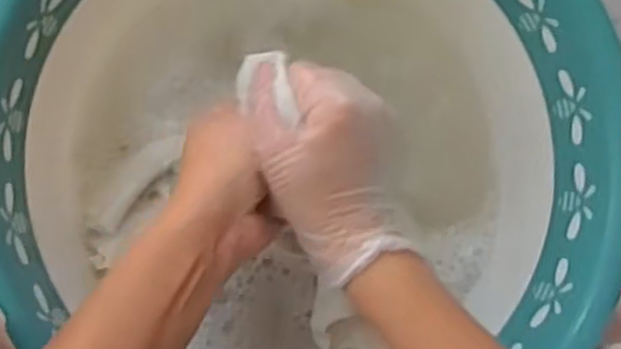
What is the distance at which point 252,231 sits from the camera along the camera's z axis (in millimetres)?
446

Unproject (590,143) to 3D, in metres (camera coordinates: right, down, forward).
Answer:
(0.164, -0.018, 0.487)

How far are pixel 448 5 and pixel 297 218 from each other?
0.20 meters

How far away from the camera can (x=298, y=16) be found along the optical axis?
544 mm

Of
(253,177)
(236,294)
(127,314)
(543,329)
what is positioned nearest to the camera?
(127,314)

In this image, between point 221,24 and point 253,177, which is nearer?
point 253,177

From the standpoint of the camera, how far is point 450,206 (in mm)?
556

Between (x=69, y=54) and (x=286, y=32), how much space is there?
0.14 meters

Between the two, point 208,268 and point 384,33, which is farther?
point 384,33

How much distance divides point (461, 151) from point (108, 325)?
0.910 ft

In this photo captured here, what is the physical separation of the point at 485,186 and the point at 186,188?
0.725ft

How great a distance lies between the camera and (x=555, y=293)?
1.602 feet

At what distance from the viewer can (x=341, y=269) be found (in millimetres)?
421

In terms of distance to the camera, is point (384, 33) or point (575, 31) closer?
point (575, 31)

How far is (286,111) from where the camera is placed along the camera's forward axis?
431 millimetres

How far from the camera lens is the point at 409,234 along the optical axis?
55.0 centimetres

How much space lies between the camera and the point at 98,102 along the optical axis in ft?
1.71

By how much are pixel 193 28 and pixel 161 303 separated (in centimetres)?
19.9

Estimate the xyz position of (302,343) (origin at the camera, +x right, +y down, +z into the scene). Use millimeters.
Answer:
(-5, 110, 539)

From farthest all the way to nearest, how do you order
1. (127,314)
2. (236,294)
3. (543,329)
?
(236,294), (543,329), (127,314)

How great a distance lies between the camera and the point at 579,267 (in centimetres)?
48.2

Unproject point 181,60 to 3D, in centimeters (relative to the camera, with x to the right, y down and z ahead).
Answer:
(-8.3, -7.3, 52.6)

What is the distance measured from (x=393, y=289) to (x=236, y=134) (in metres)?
0.12
